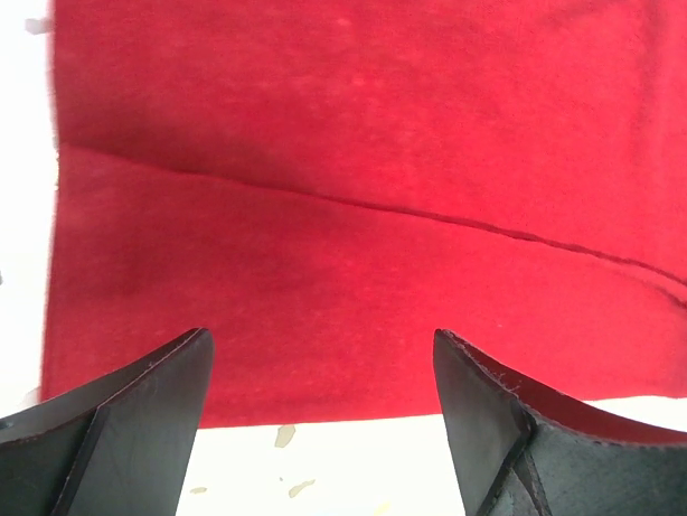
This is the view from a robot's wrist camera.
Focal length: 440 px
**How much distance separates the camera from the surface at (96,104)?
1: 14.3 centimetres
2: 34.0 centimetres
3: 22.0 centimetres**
1

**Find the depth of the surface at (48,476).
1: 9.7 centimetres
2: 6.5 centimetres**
2

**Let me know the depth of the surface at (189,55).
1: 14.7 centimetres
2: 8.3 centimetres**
1

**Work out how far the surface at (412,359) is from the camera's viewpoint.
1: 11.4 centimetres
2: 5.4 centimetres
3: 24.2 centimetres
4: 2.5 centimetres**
3

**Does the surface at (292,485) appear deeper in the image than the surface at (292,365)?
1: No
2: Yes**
2

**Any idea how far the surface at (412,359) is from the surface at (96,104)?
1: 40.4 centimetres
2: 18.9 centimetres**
2

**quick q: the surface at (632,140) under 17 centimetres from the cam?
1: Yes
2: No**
2

